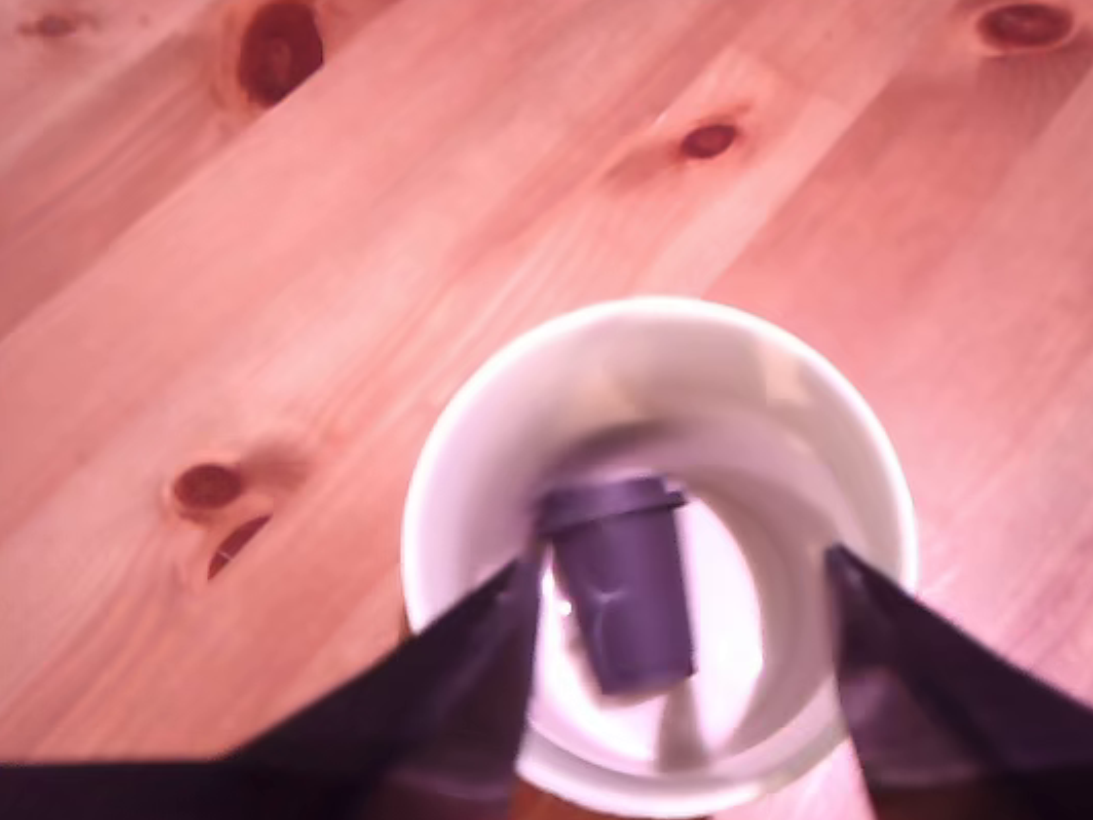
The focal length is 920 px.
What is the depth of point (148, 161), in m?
0.274
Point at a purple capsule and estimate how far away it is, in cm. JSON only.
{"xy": [619, 578], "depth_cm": 20.2}
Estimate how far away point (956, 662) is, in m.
0.091
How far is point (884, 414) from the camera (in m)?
0.241
